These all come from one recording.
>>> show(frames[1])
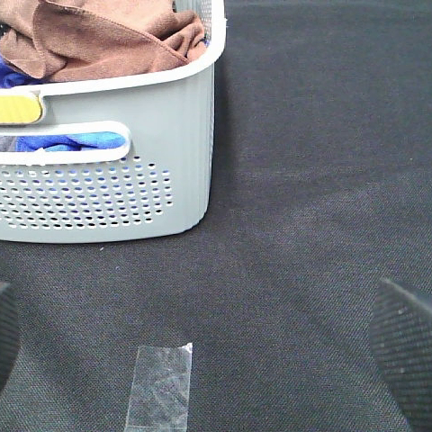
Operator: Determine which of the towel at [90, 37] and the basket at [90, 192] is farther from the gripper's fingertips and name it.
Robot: towel
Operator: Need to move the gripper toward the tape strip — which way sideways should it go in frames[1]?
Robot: left
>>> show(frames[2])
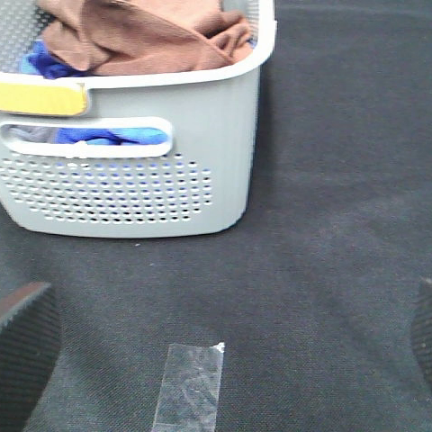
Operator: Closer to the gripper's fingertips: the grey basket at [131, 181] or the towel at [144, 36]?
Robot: grey basket
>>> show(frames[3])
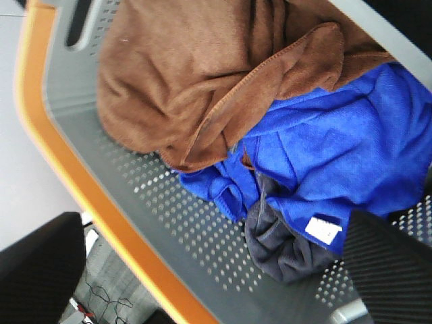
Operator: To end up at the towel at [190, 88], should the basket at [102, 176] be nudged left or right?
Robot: right
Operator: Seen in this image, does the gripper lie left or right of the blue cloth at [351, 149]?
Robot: left
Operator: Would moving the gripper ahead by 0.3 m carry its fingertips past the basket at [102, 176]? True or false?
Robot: true
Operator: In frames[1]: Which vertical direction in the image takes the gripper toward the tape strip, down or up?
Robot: down
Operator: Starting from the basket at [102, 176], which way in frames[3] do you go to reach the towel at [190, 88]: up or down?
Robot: up
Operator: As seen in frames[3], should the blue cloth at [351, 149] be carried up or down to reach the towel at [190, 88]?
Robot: up
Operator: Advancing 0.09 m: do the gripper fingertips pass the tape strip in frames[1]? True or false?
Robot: false
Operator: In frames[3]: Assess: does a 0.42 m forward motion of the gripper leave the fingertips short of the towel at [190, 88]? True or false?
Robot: false
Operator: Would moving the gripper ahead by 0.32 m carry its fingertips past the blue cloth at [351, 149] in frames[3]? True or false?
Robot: true
